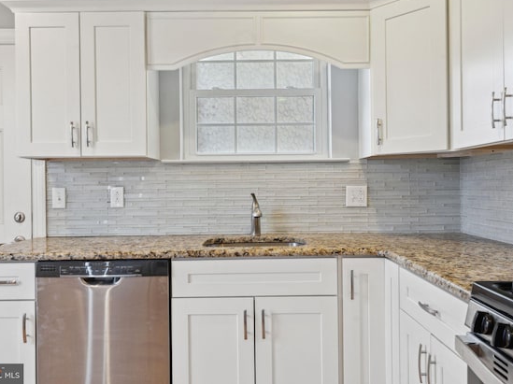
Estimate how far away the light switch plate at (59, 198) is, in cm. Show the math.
Edges: (58, 187), (58, 209)
Actual span ≈ 13.0 cm
Span in the image = 209 - 187 = 22 px
Focal length ≈ 380 px
Depth = focal length · actual span / span in the image = 380 · 13.0 / 22 = 224.5 cm
